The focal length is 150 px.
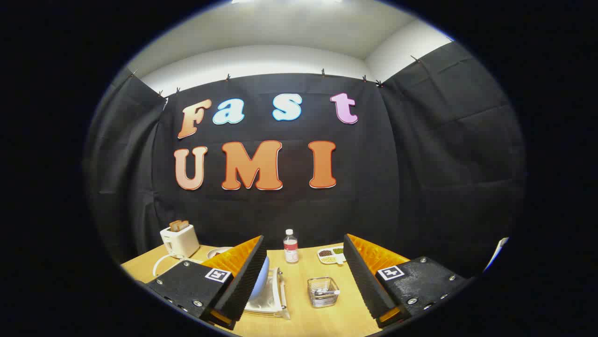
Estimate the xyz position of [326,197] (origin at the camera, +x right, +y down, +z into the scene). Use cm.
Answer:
(13.1, 14.2, 82.8)

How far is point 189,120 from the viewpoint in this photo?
0.781m

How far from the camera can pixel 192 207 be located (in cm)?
74.6

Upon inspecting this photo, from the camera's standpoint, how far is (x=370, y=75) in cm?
106.9

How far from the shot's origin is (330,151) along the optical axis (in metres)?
0.851

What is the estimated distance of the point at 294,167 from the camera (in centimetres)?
82.1

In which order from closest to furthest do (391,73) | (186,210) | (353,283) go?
(353,283)
(186,210)
(391,73)

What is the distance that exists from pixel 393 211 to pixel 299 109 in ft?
3.097

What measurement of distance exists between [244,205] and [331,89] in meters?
1.020

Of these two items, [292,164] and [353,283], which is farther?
[292,164]

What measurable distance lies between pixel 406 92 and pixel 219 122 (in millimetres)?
1261

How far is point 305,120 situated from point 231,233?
87.0 cm

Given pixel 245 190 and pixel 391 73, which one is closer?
pixel 245 190

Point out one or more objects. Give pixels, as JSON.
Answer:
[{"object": "clear bottle", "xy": [291, 246]}, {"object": "pale blue plate", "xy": [261, 281]}, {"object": "wooden table", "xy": [299, 323]}, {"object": "white toaster", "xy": [180, 241]}, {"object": "white dish rack", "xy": [270, 302]}, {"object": "small wire basket", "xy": [323, 292]}]

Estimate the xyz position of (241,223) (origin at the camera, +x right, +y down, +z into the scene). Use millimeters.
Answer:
(-341, 311, 767)

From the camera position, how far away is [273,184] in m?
0.802

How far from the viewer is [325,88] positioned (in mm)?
893

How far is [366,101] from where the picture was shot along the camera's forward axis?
0.912 meters
